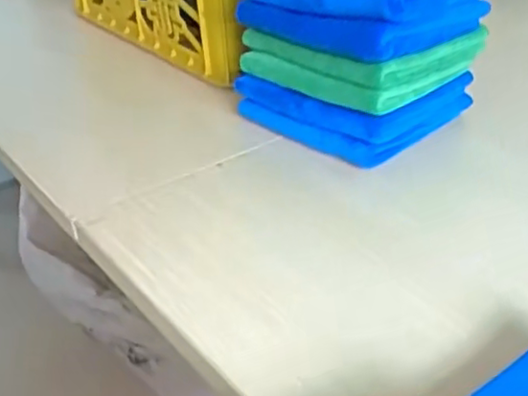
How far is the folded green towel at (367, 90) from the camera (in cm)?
63.1
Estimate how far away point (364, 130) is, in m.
0.64
